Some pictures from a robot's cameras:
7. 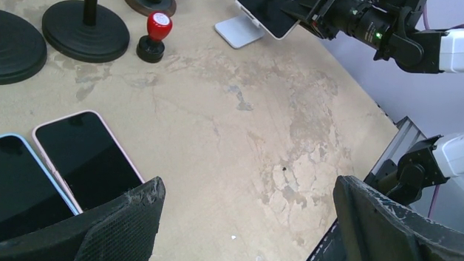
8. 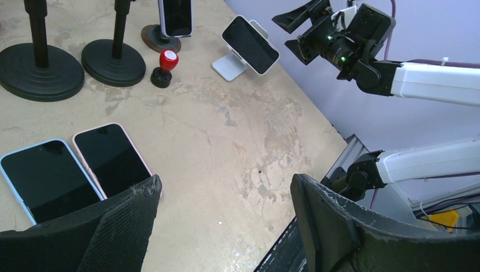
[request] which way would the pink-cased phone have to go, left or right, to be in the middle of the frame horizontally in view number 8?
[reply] right
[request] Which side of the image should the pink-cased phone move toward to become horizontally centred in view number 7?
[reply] right
